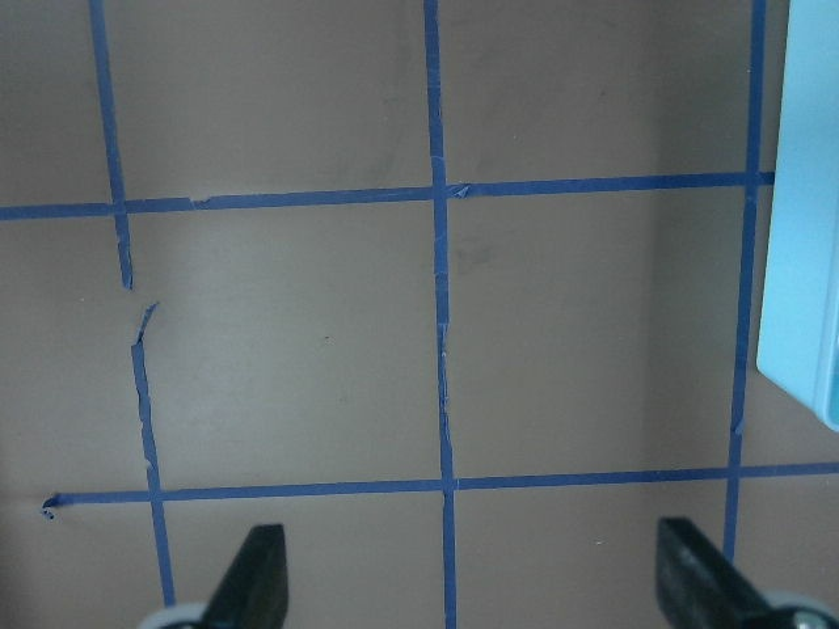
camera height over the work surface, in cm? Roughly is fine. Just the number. 47
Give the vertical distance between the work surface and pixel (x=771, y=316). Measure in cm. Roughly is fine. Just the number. 2
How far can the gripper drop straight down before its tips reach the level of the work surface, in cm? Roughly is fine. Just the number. 33
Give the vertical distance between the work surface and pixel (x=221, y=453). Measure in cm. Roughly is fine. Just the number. 0
